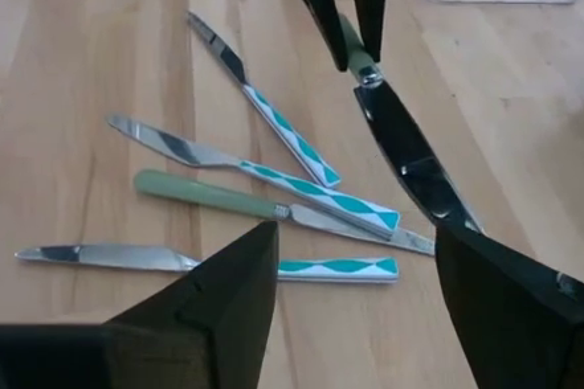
If the photo is revealed on screen with a downward wipe, which of the blade at column 146, row 258 or the green-handled knife at column 158, row 183 shows up first? Return JSON.
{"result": "the green-handled knife"}

If a grasp were aimed at the exact centre of this view, on which side of the blade at column 146, row 258 would the gripper close, right or left? Return JSON.
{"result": "right"}

After a vertical flip of this frame, where would the green-handled knife at column 158, row 183 appear: right or left? Return JSON.
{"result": "left"}

If the gripper ignored the item closer to the image's bottom edge, which of the green-handled knife at column 158, row 183 or the blade at column 146, row 258 would it pick? Return JSON.
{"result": "the green-handled knife"}

For the green-handled knife at column 158, row 183 to be kept by the crop, which half of the frame should be trimmed off, left or right? Return JSON.
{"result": "right"}

